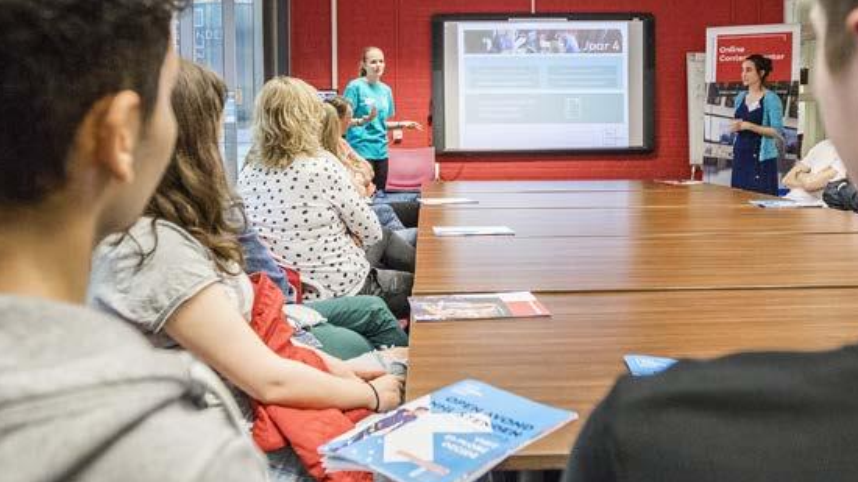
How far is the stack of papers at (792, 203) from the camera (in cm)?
419.1
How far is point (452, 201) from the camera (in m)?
4.56
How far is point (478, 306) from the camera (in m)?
1.91
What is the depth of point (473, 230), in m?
3.19
